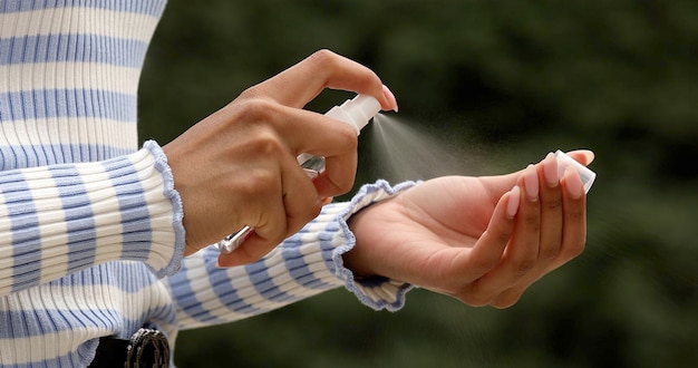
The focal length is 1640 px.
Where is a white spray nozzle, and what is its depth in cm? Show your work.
Position in the image: (356, 110)
Edge pixels: (325, 114), (379, 106)
Apparent size = √((379 - 325)² + (114 - 106)²) = 55 px
Actual size ≈ 3.6 cm
Depth = focal length × actual size / apparent size = 1640 × 3.6 / 55 = 107.3 cm
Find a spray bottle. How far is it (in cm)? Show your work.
Position in the image: (312, 163)
Edge pixels: (223, 252), (371, 96)
Apparent size = √((371 - 223)² + (252 - 96)²) = 215 px
Actual size ≈ 14.1 cm
Depth = focal length × actual size / apparent size = 1640 × 14.1 / 215 = 107.6 cm
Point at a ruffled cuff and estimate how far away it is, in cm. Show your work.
Position in the image: (175, 220)
Edge pixels: (154, 141), (170, 274)
Apparent size = √((170 - 154)² + (274 - 141)²) = 134 px
Actual size ≈ 8.4 cm
Depth = focal length × actual size / apparent size = 1640 × 8.4 / 134 = 102.8 cm
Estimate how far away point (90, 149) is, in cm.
113.2
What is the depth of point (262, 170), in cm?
100.4
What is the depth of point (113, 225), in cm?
100.5
